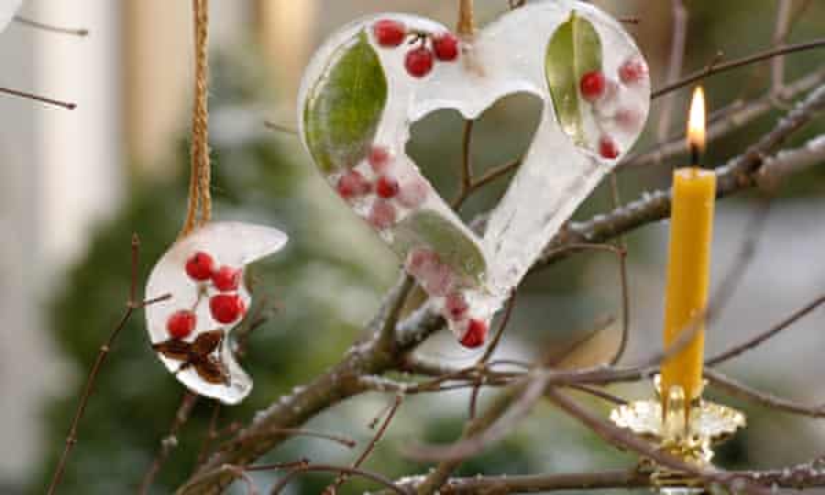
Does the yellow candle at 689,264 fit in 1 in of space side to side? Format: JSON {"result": true}
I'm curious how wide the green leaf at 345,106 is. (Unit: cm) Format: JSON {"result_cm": 2.4}
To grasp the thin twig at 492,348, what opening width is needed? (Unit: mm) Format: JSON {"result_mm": 3}
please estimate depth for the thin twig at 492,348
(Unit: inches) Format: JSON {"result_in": 24.2}
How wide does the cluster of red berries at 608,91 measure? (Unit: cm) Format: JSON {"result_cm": 2.0}
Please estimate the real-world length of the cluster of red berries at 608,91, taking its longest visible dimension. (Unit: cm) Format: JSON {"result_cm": 3.1}
